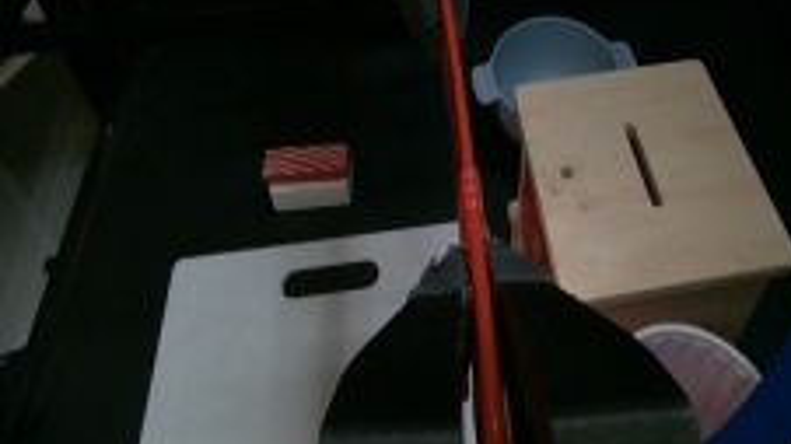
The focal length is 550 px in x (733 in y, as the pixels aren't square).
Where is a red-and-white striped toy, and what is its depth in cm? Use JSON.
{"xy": [309, 173], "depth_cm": 49.3}
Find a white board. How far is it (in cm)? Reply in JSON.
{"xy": [229, 389], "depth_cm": 41.4}
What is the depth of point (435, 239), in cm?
48.6
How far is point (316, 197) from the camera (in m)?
0.50
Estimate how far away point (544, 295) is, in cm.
10.5
